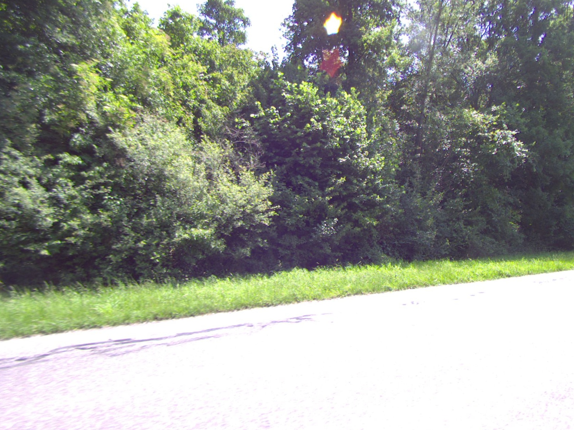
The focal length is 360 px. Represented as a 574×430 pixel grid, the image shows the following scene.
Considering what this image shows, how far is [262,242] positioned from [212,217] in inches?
59.5

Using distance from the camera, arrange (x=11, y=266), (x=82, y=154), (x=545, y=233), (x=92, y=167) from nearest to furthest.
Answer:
(x=11, y=266)
(x=92, y=167)
(x=82, y=154)
(x=545, y=233)

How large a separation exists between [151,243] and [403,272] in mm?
6258

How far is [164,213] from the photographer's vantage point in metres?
8.21

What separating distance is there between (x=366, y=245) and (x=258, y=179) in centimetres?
440

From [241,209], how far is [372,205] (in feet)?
15.1

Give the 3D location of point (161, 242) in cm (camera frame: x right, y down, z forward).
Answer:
(-299, 63, 847)

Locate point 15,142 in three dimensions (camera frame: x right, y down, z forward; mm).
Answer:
(-5687, -1461, 7418)

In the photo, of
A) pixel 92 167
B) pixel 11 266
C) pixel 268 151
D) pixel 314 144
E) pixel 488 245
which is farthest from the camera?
pixel 488 245

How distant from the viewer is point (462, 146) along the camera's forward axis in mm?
18478

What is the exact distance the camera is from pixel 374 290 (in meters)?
7.47

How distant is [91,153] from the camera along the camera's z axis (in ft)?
27.2

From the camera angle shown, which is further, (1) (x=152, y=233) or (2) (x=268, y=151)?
(2) (x=268, y=151)

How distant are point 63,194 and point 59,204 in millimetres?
230

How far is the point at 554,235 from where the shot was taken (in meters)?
19.2

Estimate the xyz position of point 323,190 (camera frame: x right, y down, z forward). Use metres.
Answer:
(1.32, -0.87, 12.98)

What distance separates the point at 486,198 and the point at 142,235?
1454cm

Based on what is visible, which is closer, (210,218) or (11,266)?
(11,266)

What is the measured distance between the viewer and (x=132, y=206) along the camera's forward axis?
8152mm

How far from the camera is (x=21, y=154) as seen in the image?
741 centimetres

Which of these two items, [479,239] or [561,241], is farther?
[561,241]

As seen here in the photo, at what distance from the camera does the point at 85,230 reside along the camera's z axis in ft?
23.6

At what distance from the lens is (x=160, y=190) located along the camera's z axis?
8281 mm
